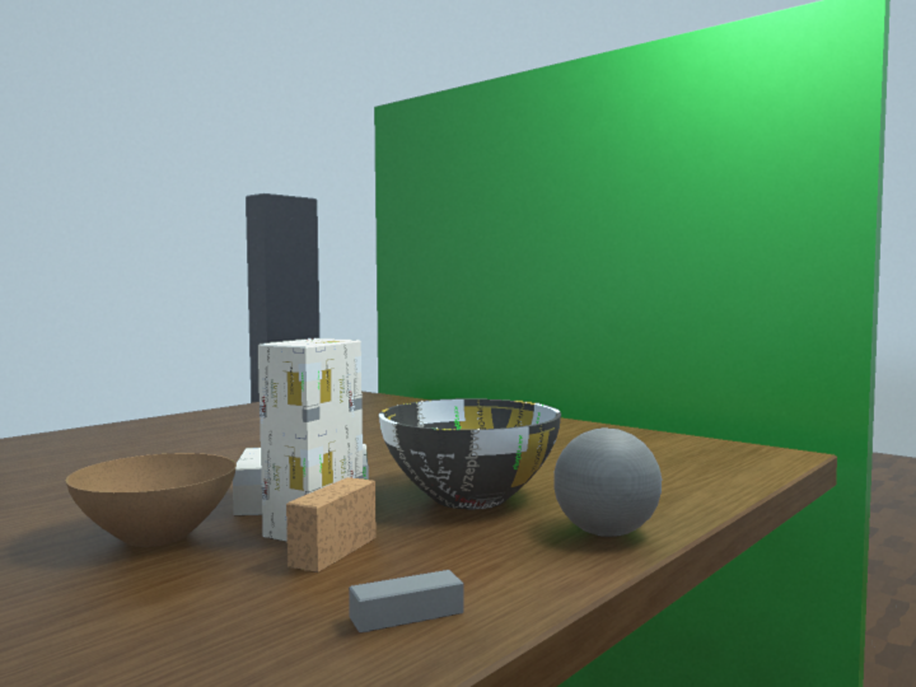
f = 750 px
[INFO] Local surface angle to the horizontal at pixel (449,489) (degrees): 49
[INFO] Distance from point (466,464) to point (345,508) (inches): 3.6
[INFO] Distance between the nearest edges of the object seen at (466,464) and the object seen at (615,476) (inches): 0.8
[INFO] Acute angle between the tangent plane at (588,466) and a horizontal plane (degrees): 61
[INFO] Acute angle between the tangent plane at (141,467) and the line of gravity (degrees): 20
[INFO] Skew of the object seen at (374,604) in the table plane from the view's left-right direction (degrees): 23
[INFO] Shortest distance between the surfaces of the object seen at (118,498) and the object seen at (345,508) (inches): 2.3
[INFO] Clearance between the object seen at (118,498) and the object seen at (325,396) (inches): 0.7
